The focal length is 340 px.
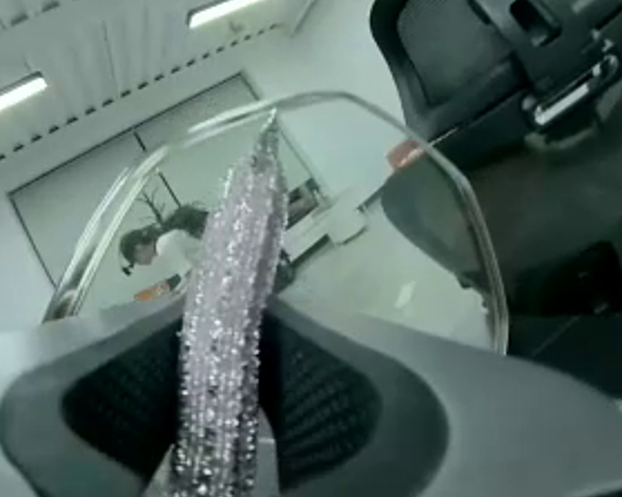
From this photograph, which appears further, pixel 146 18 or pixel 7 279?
pixel 7 279

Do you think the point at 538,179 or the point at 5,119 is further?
the point at 5,119

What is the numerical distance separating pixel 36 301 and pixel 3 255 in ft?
2.158

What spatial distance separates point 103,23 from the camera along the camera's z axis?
1945 mm

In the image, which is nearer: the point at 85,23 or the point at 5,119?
the point at 85,23

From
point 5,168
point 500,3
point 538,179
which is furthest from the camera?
point 5,168

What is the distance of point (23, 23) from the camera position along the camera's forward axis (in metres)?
1.374

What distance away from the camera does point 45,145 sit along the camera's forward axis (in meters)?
3.040

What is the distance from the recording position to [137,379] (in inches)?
3.09

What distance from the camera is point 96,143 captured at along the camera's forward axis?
130.96 inches

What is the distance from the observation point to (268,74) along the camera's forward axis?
13.984ft

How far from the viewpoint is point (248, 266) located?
0.097 m

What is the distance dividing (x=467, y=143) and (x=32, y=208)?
433.0 centimetres

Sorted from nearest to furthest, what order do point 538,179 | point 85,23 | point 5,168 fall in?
1. point 538,179
2. point 85,23
3. point 5,168

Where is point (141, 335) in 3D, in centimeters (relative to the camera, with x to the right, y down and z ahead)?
(-4.0, 2.3, 7.9)

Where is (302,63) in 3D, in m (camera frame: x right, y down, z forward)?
(-0.049, -2.671, 4.448)

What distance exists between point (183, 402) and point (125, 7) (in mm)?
2700

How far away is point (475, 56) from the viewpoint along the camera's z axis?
310mm

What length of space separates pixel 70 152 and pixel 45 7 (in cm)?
213.6

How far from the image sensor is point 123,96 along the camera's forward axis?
3.369 m

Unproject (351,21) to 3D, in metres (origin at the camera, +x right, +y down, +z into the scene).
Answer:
(0.610, -2.692, 3.513)

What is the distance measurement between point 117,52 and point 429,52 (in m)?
3.273

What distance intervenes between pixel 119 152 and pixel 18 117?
4.296 ft
